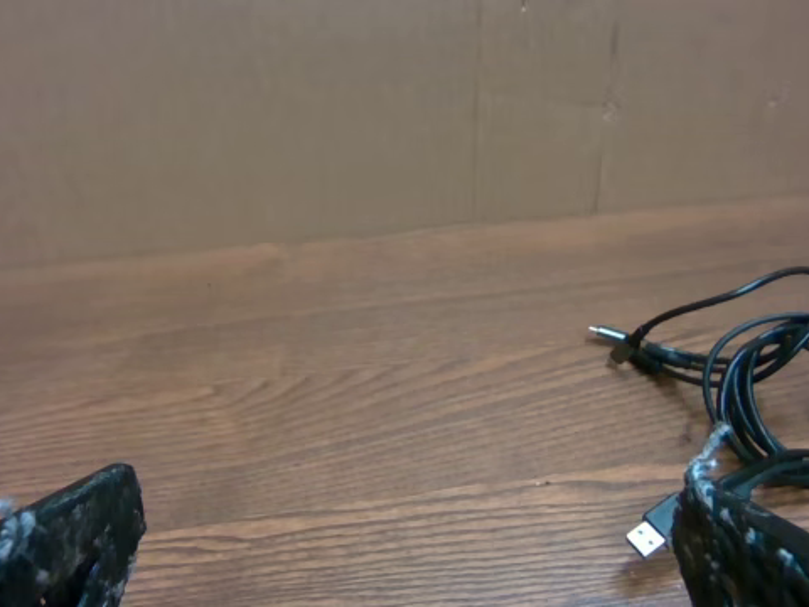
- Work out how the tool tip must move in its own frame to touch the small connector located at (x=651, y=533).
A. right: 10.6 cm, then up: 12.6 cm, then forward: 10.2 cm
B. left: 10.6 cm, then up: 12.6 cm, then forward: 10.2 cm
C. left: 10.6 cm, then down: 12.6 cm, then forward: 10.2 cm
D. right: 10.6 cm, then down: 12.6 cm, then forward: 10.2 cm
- D
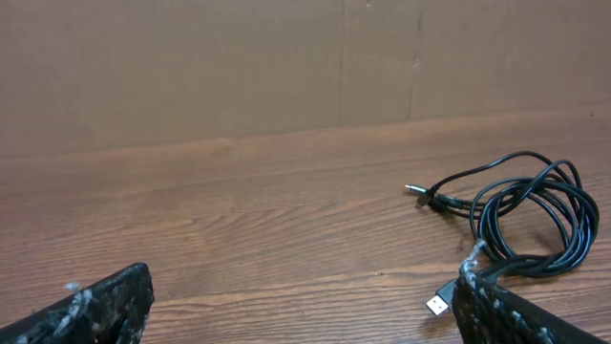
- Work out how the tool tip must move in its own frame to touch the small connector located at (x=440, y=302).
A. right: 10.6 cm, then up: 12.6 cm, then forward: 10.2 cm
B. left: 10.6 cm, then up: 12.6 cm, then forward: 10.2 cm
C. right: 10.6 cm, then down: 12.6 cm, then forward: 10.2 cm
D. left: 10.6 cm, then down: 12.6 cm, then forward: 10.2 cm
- C
